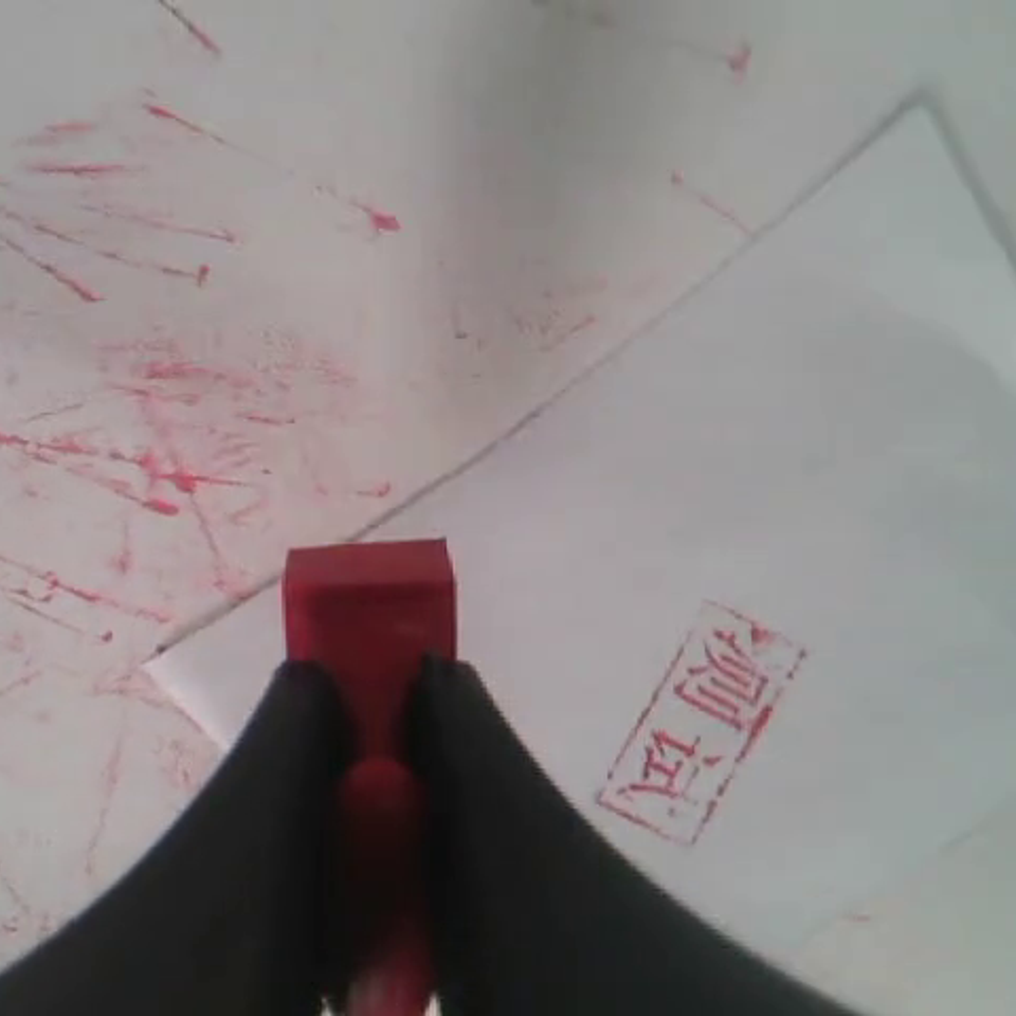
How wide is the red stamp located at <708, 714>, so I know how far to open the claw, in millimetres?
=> 20 mm.
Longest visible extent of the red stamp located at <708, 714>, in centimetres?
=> 4.0 cm.
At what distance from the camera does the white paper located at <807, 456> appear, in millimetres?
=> 174 mm.
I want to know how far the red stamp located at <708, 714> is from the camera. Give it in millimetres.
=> 180 mm.
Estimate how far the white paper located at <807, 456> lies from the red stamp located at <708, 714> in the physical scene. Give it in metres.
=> 0.047 m.
